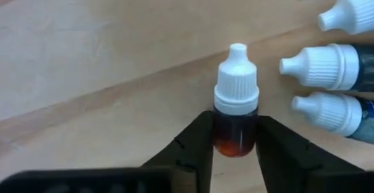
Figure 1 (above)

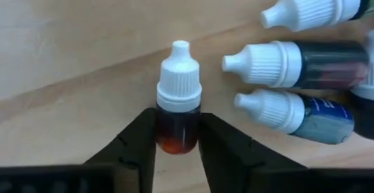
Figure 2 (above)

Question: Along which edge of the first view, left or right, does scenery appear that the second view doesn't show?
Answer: left

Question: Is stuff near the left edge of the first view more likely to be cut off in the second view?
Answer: yes

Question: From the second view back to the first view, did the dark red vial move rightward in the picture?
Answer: yes

